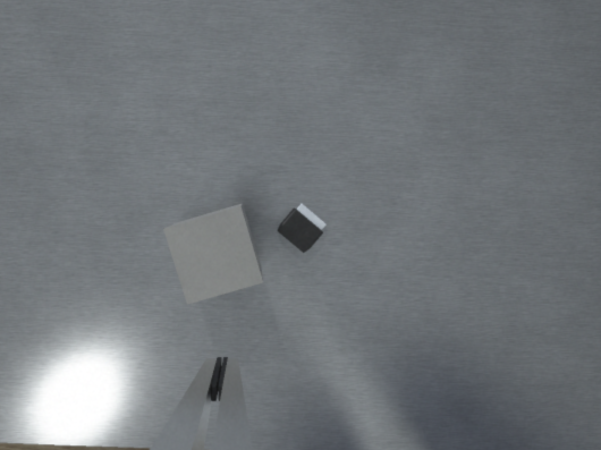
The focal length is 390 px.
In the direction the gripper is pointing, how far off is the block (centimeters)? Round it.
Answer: about 15 cm
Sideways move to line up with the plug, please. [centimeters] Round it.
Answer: right by 6 cm
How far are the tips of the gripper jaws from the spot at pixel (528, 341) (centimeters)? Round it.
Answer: about 35 cm
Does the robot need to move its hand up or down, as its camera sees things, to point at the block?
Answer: up
